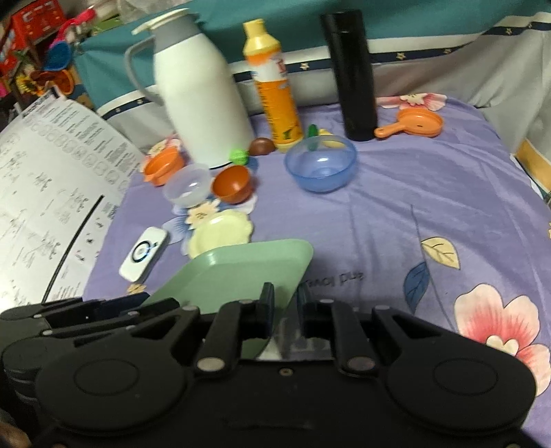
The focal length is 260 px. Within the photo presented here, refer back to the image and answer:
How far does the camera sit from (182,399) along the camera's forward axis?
4.2cm

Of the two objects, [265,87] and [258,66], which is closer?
[258,66]

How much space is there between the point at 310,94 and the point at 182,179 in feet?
0.999

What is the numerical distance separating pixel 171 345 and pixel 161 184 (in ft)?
1.659

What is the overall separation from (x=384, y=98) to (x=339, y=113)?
0.105m

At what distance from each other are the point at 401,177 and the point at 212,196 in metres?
0.305

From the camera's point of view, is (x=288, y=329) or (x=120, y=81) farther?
(x=120, y=81)

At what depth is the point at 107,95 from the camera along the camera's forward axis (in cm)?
53.7

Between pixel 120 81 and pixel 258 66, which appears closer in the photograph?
pixel 258 66

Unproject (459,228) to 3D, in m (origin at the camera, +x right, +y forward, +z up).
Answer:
(0.216, 0.264, -0.002)

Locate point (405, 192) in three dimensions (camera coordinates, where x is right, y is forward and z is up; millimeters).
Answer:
(165, 323, 47)

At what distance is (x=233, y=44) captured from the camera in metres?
0.389

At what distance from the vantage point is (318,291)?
271 mm

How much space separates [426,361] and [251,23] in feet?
1.334

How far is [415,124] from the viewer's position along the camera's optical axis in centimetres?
40.9

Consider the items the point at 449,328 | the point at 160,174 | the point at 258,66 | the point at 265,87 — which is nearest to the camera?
the point at 449,328

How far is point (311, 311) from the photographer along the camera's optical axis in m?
0.097

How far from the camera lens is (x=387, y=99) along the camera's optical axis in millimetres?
456

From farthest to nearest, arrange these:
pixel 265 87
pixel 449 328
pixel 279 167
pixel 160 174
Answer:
pixel 160 174 → pixel 279 167 → pixel 265 87 → pixel 449 328

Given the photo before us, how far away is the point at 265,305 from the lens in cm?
10.0

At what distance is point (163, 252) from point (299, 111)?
399mm

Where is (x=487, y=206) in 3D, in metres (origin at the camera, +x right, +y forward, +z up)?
(0.277, 0.268, 0.027)

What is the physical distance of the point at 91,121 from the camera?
54.4cm
